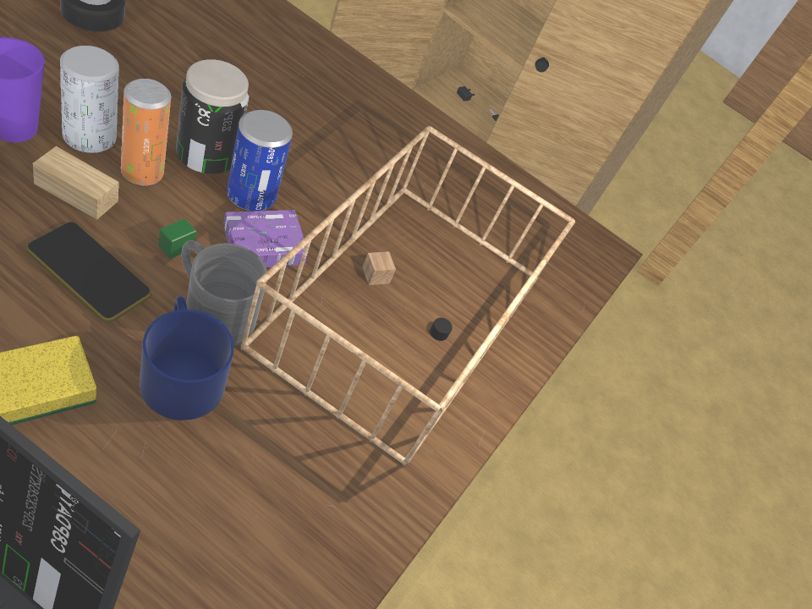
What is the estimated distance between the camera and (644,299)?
2171 millimetres

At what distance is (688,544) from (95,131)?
1426 millimetres

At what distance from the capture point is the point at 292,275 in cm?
102.6

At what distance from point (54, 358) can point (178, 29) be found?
0.641m

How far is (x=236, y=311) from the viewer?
0.883 m

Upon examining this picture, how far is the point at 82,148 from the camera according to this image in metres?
1.037

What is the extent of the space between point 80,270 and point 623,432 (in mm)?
1327

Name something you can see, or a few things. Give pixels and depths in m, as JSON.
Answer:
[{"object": "box", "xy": [266, 233], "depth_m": 1.020}]

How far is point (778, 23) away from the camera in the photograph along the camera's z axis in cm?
291.5

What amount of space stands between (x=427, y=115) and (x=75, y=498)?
0.891 metres

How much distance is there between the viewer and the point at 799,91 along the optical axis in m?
1.742

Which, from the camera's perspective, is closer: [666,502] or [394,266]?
[394,266]

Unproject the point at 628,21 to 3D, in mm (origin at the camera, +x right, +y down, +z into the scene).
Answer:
(421, -534, 1537)

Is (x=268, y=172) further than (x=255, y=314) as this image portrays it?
Yes

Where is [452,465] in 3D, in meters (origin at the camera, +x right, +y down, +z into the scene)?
(0.053, 0.183, 0.927)

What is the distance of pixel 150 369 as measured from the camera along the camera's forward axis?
0.810 meters

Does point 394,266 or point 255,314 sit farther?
point 394,266

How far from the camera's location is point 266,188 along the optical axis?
40.87 inches
